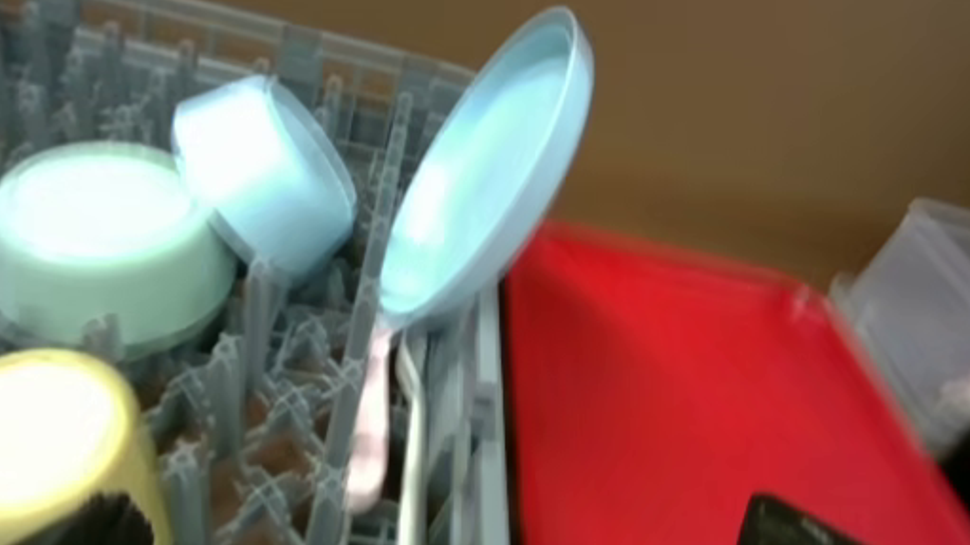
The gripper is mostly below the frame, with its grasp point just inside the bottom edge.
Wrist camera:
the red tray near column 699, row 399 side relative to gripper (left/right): right
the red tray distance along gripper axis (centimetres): 28.5
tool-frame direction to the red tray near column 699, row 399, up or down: down
